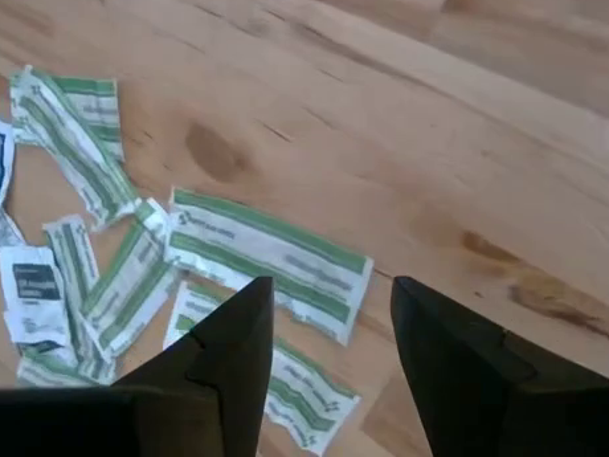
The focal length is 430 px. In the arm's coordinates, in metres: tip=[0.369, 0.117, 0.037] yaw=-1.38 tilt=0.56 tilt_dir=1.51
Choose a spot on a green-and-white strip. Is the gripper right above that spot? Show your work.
Green-and-white strip: pixel (268, 257)
Where the gripper would land: (392, 250)
Gap right in the image ≈ -0.048 m
Gap up in the image ≈ -0.009 m
Image right, in the arm's axes = (cos(yaw), sin(yaw)) = (cos(-1.38), sin(-1.38)) = (0.190, -0.982)
Image up, in the arm's axes = (-sin(yaw), cos(yaw)) = (0.982, 0.190)
Move = gap right × image right + gap up × image up = -0.048 × (0.190, -0.982) + (-0.009) × (0.982, 0.190) = (-0.018, 0.045) m
Target = tip + move = (0.369, 0.117) + (-0.018, 0.045) = (0.351, 0.162) m
Distance to move = √((-0.018)² + 0.045²) = 0.048 m
Lined up (within 0.02 m)? 0.048 ≥ 0.02, so no
